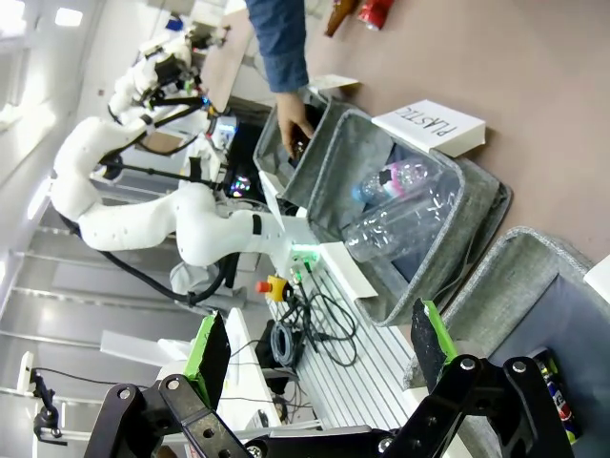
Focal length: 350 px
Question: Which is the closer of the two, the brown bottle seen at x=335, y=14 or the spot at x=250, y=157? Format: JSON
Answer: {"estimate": "brown bottle seen at x=335, y=14"}

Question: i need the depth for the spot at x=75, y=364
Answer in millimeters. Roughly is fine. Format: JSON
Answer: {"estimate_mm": 2466}

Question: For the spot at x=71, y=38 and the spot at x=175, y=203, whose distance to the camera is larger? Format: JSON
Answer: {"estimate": "spot at x=71, y=38"}

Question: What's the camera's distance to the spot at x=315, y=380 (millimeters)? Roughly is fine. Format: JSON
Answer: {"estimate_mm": 910}

